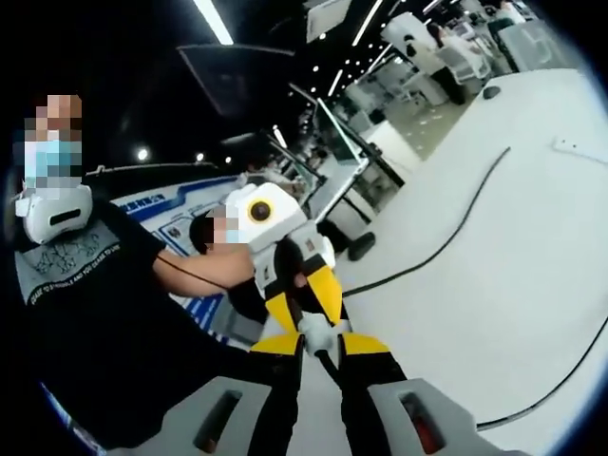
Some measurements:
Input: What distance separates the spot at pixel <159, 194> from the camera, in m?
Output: about 1.747 m
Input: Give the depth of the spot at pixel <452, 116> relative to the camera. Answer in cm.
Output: about 200.2 cm
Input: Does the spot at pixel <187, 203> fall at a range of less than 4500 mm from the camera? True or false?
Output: true
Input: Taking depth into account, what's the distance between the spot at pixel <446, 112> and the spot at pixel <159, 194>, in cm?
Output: about 413.4 cm
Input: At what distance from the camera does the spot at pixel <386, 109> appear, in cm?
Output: about 427.8 cm
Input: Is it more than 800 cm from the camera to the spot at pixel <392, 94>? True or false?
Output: false
